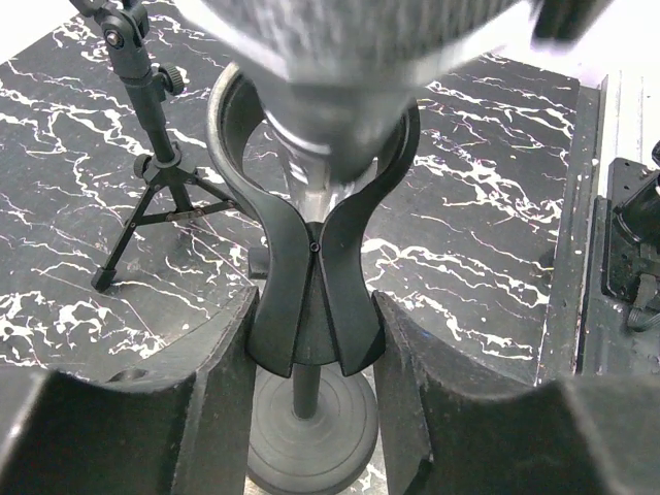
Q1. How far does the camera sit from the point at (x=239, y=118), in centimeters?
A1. 13.4

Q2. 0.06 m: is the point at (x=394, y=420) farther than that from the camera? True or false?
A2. true

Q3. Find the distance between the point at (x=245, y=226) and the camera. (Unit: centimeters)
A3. 40.3

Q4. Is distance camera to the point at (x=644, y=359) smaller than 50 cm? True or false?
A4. true

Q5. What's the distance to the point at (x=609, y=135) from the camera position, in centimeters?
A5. 51.3

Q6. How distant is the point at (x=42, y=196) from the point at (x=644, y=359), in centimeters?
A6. 59.4

